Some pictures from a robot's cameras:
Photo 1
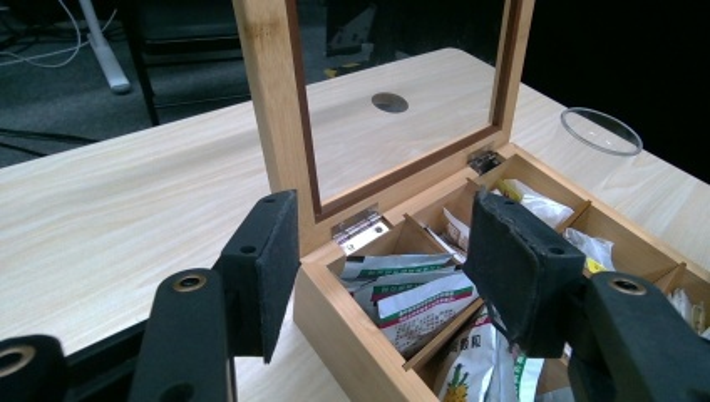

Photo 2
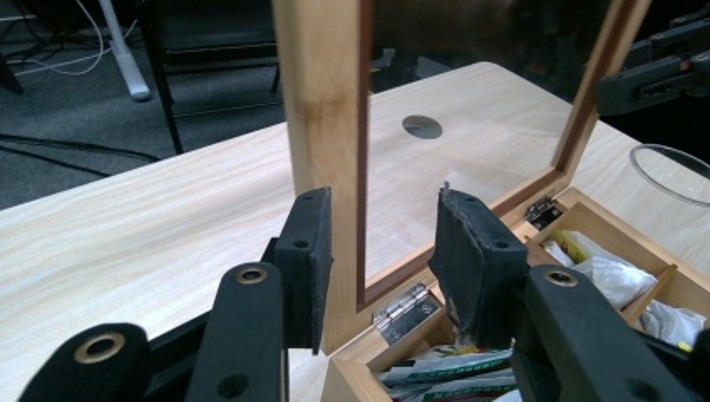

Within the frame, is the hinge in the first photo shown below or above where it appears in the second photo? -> Above
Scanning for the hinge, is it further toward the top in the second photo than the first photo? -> No
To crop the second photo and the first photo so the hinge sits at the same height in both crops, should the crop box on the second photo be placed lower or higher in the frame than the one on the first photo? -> Lower
